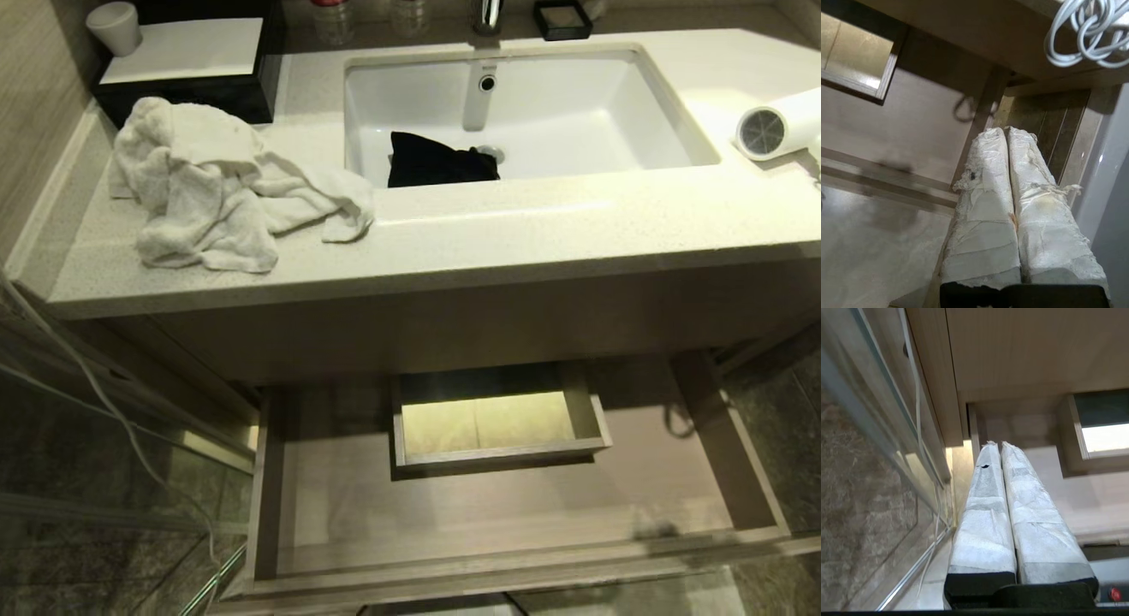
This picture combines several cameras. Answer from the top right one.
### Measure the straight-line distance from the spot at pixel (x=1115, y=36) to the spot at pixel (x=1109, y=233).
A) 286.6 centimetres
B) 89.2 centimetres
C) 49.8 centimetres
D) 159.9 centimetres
B)

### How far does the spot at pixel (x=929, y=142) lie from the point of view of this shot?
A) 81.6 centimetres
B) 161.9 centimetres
A)

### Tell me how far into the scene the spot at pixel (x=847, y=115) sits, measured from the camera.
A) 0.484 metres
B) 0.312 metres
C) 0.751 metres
C)

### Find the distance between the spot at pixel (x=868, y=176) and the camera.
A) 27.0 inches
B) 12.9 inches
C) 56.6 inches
A)

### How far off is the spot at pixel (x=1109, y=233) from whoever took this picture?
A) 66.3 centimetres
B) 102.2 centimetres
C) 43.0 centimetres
B)

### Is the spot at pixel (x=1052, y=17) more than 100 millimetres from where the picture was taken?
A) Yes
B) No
A)

